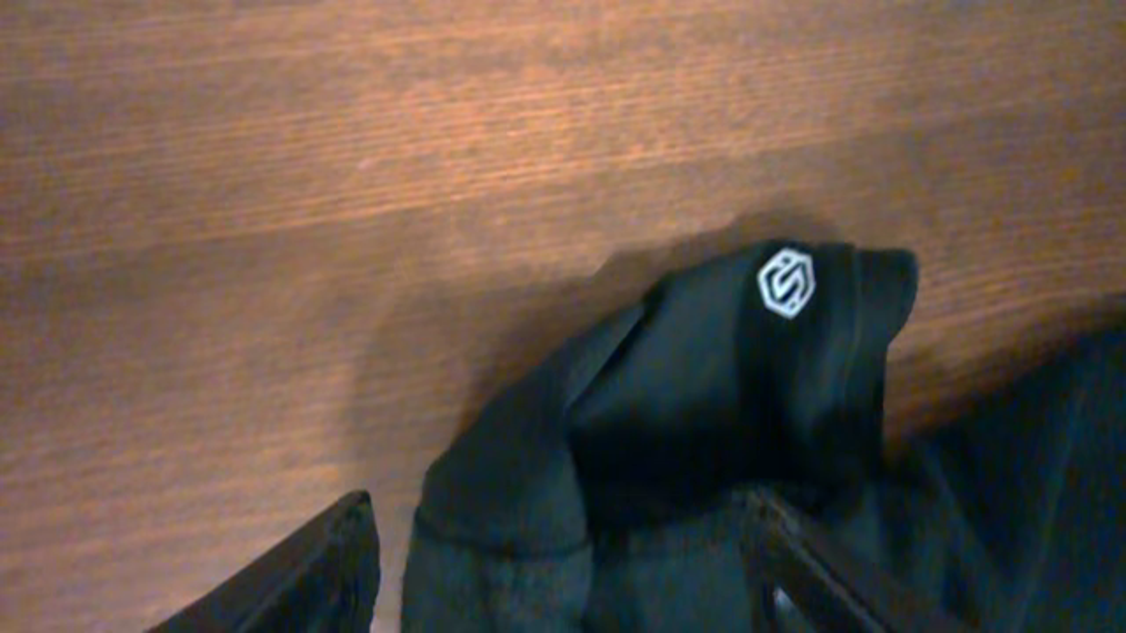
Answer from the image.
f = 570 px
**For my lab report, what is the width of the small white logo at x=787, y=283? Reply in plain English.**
My estimate is 18 millimeters.

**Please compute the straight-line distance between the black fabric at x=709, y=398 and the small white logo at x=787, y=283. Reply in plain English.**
Estimated: 40 millimeters.

